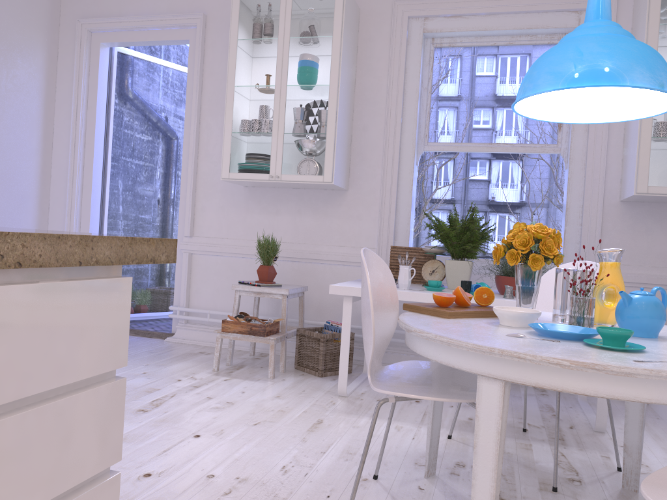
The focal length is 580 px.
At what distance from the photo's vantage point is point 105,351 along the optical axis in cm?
89

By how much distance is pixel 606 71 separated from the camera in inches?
73.7

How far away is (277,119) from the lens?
12.8 ft

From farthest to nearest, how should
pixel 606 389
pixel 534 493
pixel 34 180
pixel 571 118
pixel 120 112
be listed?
pixel 120 112, pixel 34 180, pixel 571 118, pixel 534 493, pixel 606 389

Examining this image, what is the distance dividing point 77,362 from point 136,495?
1.23 meters

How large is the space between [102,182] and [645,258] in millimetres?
4226

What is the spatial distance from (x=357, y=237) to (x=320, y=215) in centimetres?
32

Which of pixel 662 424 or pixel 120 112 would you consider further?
pixel 120 112

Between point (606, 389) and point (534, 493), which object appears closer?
point (606, 389)

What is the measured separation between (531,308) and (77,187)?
4020 mm

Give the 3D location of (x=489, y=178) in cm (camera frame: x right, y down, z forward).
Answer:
(193, -88, 714)

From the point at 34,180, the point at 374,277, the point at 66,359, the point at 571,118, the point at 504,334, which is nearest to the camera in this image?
the point at 66,359

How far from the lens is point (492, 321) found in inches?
73.8

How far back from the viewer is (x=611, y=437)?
9.15 ft

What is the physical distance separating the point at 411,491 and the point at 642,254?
2482mm

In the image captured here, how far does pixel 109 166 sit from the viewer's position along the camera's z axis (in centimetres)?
502

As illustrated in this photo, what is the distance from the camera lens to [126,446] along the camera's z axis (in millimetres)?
2267

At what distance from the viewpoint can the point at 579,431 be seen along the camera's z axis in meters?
2.85

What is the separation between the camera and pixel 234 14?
399 cm

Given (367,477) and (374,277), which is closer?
(374,277)

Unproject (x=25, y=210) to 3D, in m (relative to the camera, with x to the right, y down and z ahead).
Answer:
(-2.48, -0.32, 4.64)

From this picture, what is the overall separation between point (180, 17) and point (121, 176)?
1480 mm

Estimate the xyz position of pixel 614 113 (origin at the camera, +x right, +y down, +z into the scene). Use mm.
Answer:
(1132, -550, 2326)
